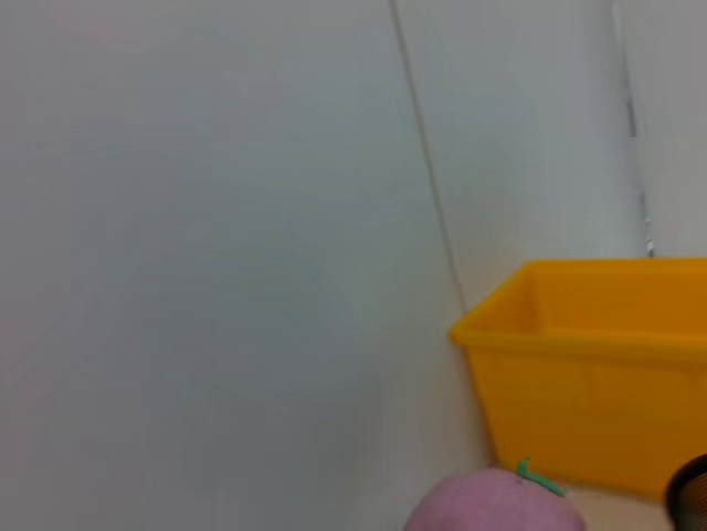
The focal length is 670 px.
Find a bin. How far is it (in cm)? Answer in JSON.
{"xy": [588, 349], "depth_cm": 41.1}
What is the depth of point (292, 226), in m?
0.356
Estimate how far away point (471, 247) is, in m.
0.501
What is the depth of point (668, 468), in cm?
41.7
